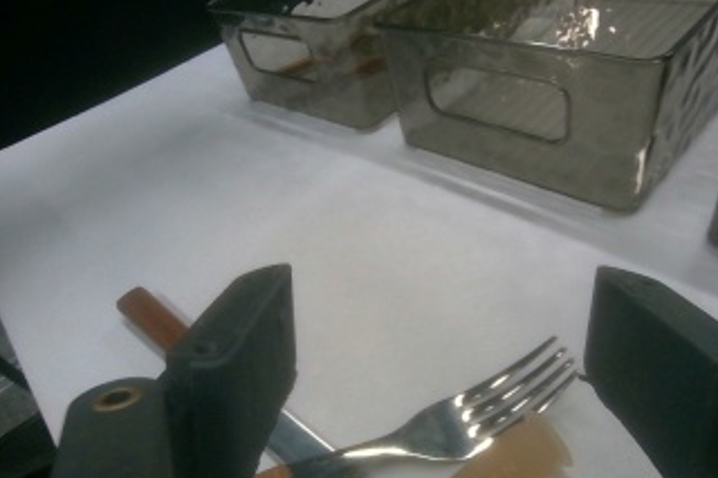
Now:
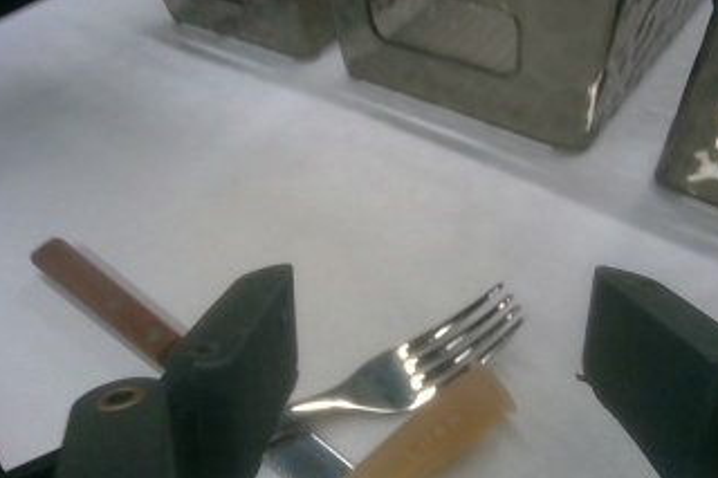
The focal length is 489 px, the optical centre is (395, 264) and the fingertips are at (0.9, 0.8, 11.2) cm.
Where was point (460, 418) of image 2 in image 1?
[515, 467]
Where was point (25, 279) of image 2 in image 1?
[110, 324]
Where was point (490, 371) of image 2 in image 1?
[546, 422]
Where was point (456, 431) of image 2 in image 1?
out of view
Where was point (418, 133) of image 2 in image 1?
[471, 196]
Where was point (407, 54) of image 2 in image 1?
[461, 125]
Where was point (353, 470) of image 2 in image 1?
out of view
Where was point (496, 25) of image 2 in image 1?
[546, 98]
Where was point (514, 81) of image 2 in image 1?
[564, 148]
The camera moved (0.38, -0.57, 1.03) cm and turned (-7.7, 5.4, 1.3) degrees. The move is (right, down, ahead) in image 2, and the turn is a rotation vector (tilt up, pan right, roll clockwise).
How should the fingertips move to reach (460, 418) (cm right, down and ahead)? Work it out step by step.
In image 1: (515, 467)
Lens distortion: small
Corrected for the turn = (515, 467) rotated by (7.7, -5.4, -1.3) degrees = (466, 389)
Shift in y = 389 - 418 = -29 px
Pixels from centre = 389 - 264 = 125 px
Depth = (focal length · move down - pixels from centre · move ahead) / shift = (489 · (-0.57) - 125 · 1.03) / (-29) = (-278.73 - 128.75) / (-29) = -407.48 / (-29) = 14.1 cm
Right of the camera = (x - centre x) · depth / focal length = (460 - 395) · 14.1 / 489 = 1.9 cm
Down from the camera = (y - centre y) · depth / focal length = (418 - 264) · 14.1 / 489 = 4.4 cm
From the fingertips = (right, down, depth) - fingertips = (1.9, 4.4, 14.1) - (0.9, 0.8, 11.2) = (1.0, 3.6, 2.9) cm
Between the fingers? no
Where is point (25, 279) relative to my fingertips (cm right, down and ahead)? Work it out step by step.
In image 1: (110, 324)
Lens distortion: small
Corrected for the turn = (110, 324) rotated by (7.7, -5.4, -1.3) degrees = (48, 267)
Shift in x = 48 - 25 = 23 px
Pixels from centre = 48 - 395 = -347 px
Depth = (focal length · move right - pixels from centre · move ahead) / shift = (489 · 0.38 - (-347) · 1.03) / 23 = (185.82 - (-357.41)) / 23 = 543.23 / 23 = 23.6 cm
Right of the camera ≈ -18.1 cm
Down from the camera ≈ 0.7 cm
From the fingertips = (right, down, depth) - fingertips = (-18.1, 0.7, 23.6) - (0.9, 0.8, 11.2) = (-19.0, -0.1, 12.4) cm
Between the fingers? no
